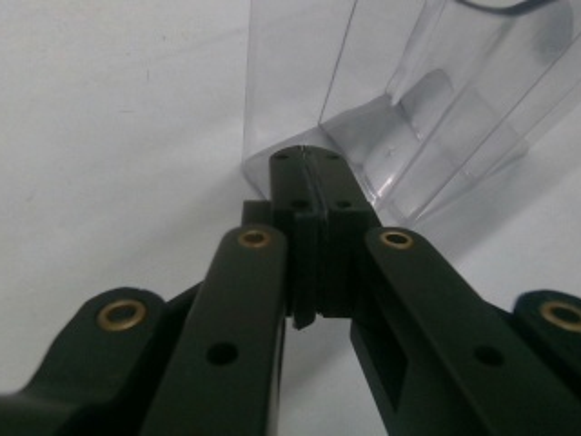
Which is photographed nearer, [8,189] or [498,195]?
[8,189]

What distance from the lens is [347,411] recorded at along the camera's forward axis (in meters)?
0.12

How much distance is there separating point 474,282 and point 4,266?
6.41 inches

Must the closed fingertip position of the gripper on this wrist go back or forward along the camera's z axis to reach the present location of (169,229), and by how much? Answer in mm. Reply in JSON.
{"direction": "forward", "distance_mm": 31}

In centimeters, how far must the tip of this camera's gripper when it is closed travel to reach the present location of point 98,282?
7.1

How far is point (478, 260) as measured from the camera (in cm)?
15.3

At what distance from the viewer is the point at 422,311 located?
2.49 inches

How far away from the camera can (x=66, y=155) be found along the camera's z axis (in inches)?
5.81

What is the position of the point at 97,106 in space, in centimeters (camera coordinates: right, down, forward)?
(-8.1, -4.7, 16.2)

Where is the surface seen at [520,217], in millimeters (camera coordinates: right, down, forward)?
(95, 0, 166)

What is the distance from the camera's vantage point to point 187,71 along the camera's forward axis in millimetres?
179

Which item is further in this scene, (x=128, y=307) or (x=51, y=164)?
(x=51, y=164)

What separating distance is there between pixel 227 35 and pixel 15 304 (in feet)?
0.50

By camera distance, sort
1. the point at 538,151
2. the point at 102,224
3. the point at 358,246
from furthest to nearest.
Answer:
the point at 538,151
the point at 102,224
the point at 358,246

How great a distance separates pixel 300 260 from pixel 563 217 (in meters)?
0.14

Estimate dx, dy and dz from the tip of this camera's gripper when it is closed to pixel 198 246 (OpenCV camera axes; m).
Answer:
(-0.033, 0.015, 0.030)

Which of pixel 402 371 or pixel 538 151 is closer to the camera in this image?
pixel 402 371

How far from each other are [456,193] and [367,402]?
0.09 meters

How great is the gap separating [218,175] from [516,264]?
0.394 ft

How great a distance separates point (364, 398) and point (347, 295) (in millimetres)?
50

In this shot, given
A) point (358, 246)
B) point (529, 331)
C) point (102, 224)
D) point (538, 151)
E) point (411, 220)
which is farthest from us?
point (538, 151)

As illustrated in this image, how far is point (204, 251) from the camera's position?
0.450 ft

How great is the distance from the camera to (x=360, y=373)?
125 mm

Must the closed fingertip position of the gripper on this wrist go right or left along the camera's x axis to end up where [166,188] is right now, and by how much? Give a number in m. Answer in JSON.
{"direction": "left", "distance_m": 0.048}

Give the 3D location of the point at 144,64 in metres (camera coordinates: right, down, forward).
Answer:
(-0.067, -0.070, 0.178)

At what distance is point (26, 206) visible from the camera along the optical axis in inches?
5.31

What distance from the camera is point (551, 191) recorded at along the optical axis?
0.17 meters
